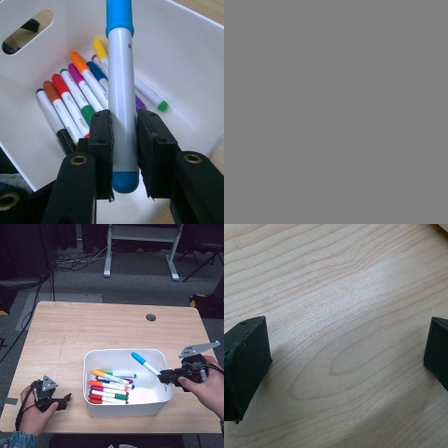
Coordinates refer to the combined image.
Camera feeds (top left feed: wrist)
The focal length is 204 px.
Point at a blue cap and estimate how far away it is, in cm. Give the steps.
Position in the image: (119, 17)
Edge pixels: (106, 18), (132, 18)
Apparent size = 132 − 106 = 26 px
Actual size ≈ 1.7 cm
Distance = focal length × actual size / apparent size = 204 × 1.7 / 26 = 13.3 cm
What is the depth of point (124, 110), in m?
0.108
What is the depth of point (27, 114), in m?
0.299
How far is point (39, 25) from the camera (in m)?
0.421
